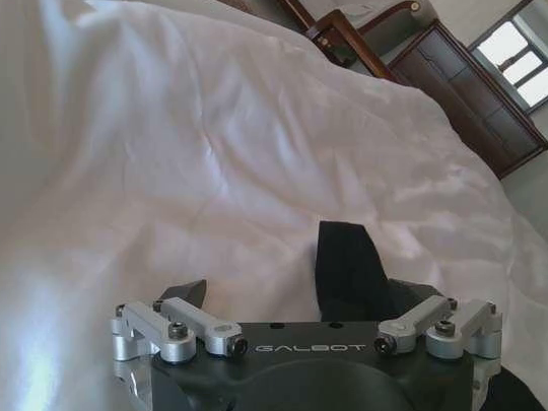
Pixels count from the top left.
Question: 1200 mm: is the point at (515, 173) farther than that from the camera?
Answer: Yes.

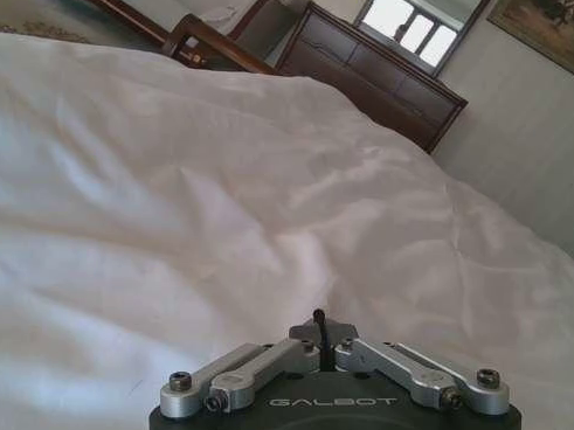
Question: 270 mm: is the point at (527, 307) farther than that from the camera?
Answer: Yes.

